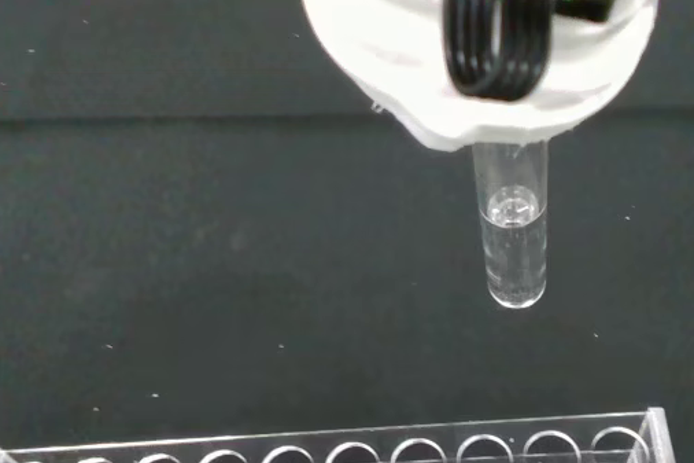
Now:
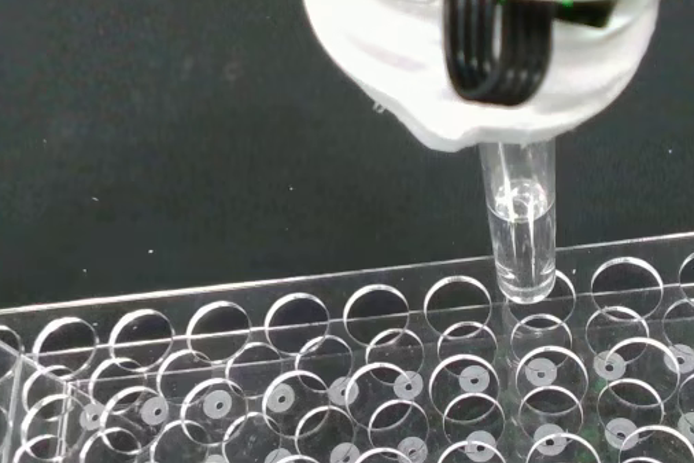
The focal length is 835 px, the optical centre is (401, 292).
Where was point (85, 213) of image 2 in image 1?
[102, 358]
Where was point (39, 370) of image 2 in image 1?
out of view
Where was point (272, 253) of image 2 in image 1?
[262, 402]
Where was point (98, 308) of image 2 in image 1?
[121, 451]
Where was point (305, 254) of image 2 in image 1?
[290, 404]
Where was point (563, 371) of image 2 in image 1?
out of view
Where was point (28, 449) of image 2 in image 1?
out of view
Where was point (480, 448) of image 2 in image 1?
out of view
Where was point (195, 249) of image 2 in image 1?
[196, 395]
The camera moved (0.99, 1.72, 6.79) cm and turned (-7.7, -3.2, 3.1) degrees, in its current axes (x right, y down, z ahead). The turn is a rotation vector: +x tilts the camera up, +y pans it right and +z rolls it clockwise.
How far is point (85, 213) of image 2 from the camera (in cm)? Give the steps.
Match in image 1: (102, 358)
Lens distortion: small
Corrected for the turn = (102, 358) rotated by (7.7, 3.2, -3.1) degrees = (155, 260)
Parallax in x = 155 − 85 = 70 px
Pixels from centre = 155 − 401 = -246 px
Depth = (focal length × move right − pixels from centre × move ahead) ÷ parallax = (835 × 0.99 − (-246) × 6.79) ÷ 70 = (826.65 − (-1670.34)) ÷ 70 = 2496.99 ÷ 70 = 35.7 cm
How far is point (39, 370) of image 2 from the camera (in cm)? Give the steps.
Match in image 1: out of view, so can't triangulate
Estimated depth ≈ 30.2 cm
